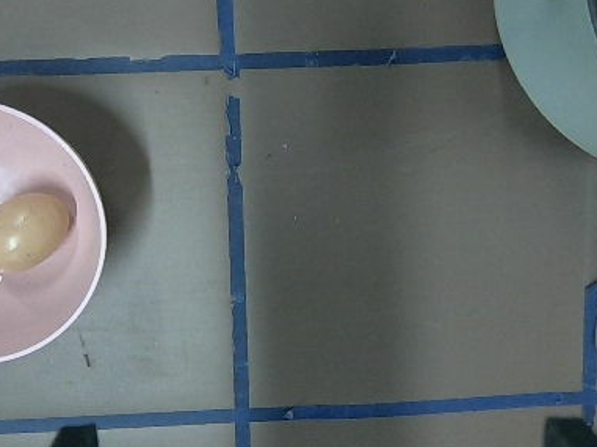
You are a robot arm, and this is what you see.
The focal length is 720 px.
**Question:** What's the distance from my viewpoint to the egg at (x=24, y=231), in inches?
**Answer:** 16.7 in

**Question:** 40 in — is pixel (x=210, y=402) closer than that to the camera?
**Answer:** Yep

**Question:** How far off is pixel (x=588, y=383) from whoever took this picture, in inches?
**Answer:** 20.4 in

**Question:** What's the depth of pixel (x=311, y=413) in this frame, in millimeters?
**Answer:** 506 mm

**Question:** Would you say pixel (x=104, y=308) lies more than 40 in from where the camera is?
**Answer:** Nope

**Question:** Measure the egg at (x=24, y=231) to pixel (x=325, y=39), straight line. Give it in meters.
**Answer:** 0.219 m

